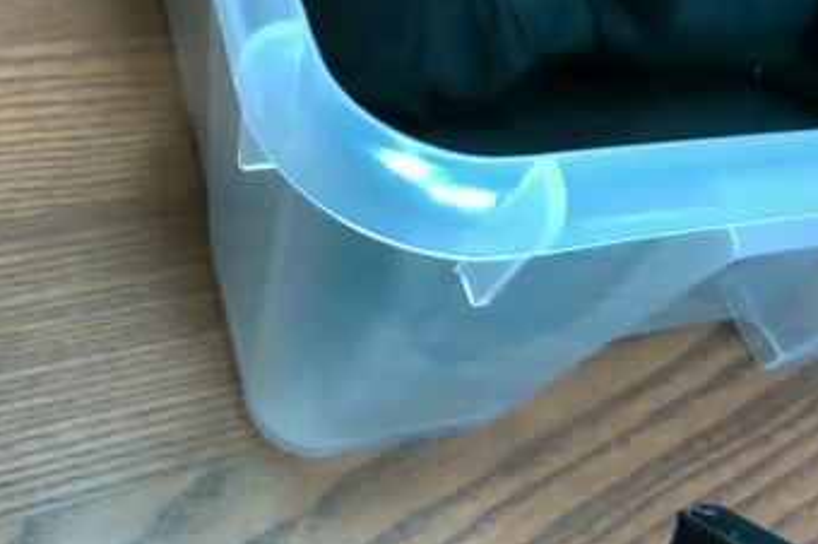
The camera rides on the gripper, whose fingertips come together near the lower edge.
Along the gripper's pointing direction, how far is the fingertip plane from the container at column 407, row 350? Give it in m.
0.060 m
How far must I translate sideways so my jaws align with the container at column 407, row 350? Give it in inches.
0.8 in right
